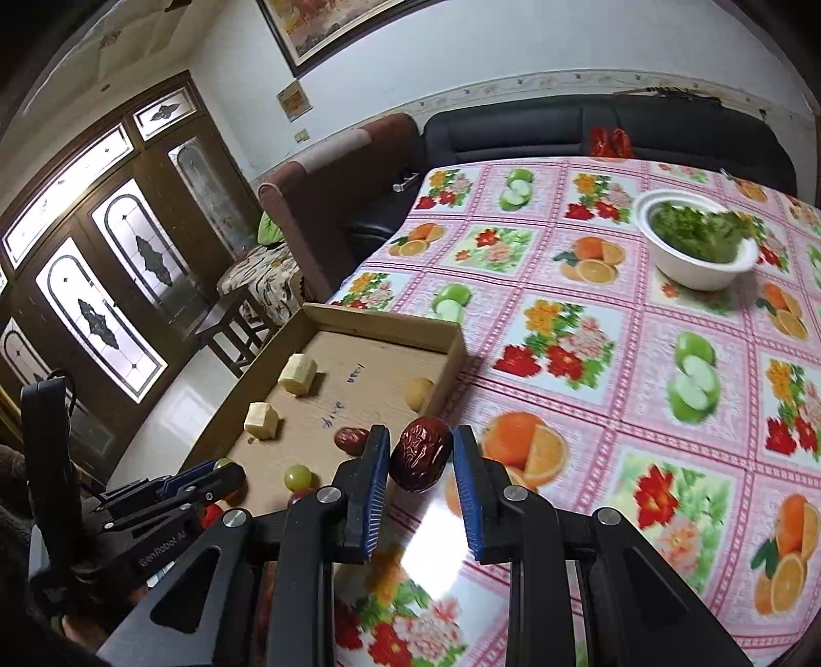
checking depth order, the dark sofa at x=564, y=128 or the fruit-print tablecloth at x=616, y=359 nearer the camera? The fruit-print tablecloth
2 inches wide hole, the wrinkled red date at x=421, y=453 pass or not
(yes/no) Yes
